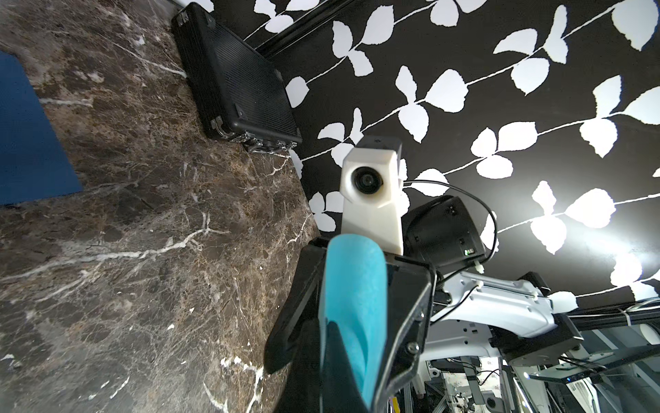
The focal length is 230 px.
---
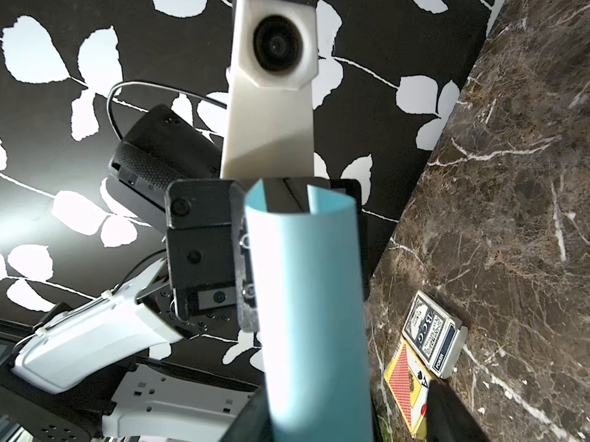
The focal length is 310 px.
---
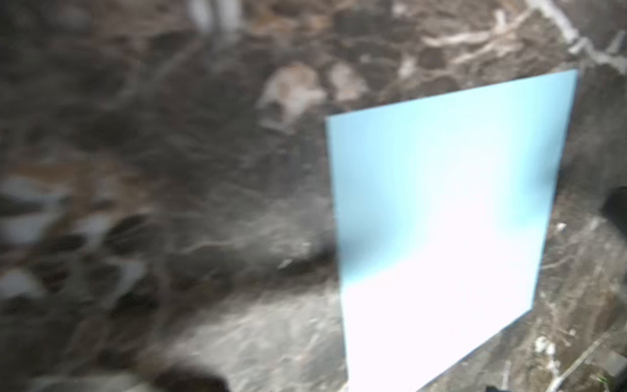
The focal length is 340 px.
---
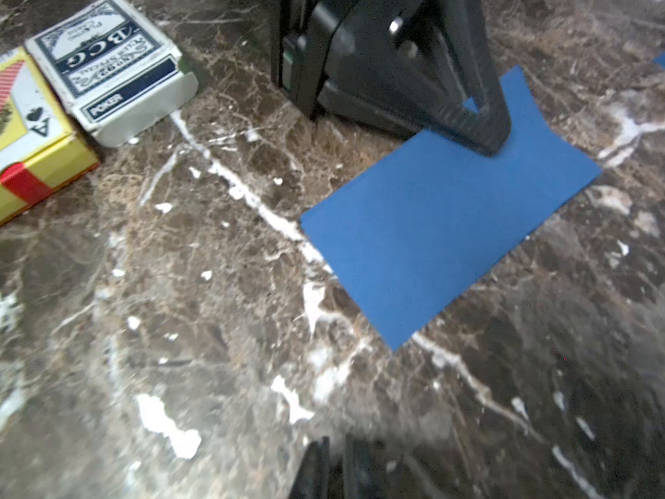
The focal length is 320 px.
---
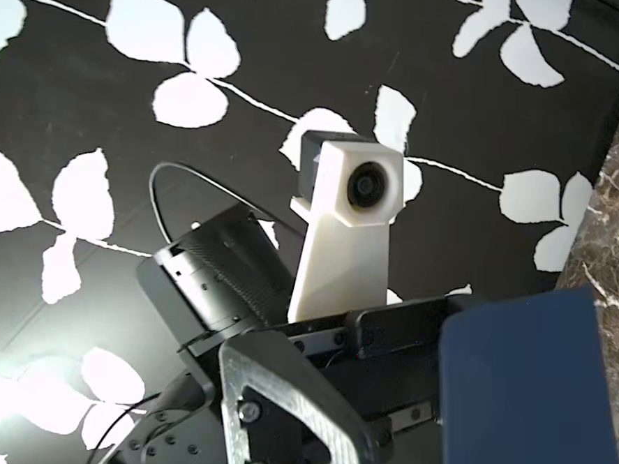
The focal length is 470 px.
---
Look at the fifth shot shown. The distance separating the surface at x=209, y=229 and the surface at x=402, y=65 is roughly 430mm.
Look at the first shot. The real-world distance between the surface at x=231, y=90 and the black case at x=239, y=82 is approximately 42mm.
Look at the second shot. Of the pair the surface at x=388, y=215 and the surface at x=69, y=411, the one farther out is the surface at x=388, y=215.
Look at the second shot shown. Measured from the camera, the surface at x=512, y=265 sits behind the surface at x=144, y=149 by 85mm.
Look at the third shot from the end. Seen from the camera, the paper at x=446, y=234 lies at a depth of 121mm.
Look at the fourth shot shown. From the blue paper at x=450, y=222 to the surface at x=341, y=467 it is 94mm.
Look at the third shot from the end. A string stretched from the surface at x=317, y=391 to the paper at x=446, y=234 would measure 69mm.
